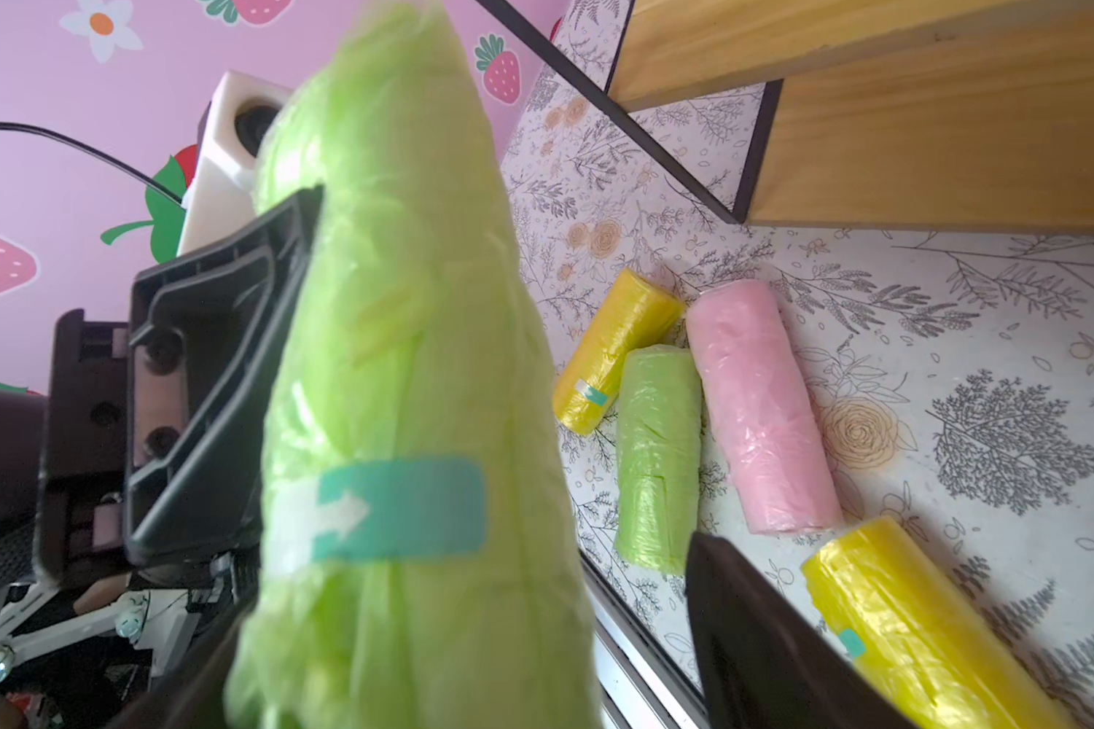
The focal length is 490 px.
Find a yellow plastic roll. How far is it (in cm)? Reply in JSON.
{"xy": [638, 314], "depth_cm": 38.5}
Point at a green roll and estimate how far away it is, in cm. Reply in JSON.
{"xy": [662, 390], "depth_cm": 34.2}
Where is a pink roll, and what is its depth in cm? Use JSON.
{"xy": [754, 387], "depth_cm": 29.2}
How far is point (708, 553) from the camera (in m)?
0.087
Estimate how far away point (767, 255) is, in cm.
36.2
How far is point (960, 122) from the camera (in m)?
0.289
